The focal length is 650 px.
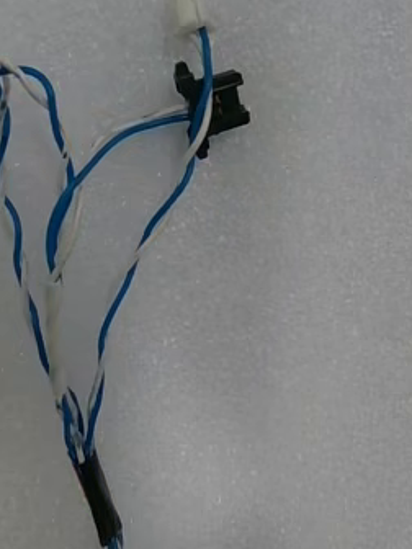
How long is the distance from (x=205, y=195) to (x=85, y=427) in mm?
49

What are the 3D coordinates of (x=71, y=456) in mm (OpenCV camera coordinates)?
(-26, 35, 122)

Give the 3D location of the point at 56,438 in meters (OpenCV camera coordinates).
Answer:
(-0.029, 0.032, 0.122)

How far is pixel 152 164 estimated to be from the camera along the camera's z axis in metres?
0.110

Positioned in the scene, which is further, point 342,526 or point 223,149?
point 342,526

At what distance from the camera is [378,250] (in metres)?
0.121

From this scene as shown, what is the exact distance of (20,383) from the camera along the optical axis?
11.7 centimetres

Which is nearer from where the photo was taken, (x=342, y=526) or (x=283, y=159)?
(x=283, y=159)

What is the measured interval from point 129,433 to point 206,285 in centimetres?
3.3

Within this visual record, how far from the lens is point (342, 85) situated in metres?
0.112

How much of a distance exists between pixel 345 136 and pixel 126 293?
47mm

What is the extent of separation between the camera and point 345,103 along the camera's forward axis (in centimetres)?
11.3

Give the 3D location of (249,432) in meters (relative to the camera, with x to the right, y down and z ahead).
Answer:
(0.008, 0.031, 0.127)

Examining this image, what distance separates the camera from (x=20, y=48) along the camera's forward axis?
102mm

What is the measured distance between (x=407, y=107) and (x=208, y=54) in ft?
0.120

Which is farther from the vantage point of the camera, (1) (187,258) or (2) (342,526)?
(2) (342,526)

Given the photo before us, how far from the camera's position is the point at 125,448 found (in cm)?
12.4

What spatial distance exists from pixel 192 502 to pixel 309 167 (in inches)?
2.74

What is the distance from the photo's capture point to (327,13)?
10.8 cm

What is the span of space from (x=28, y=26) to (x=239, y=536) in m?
0.105

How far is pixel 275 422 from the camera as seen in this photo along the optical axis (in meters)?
0.128
